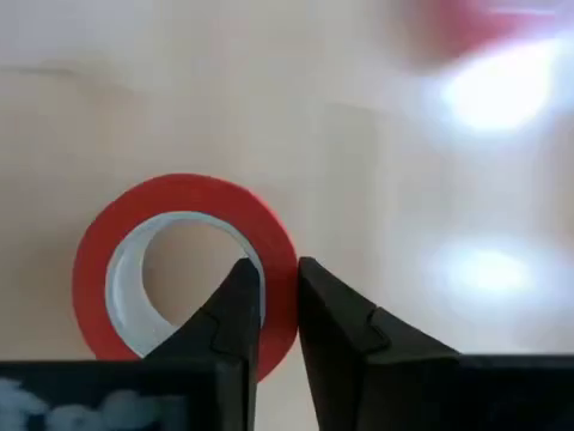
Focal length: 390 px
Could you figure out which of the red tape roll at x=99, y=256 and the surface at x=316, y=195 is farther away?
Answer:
surface at x=316, y=195
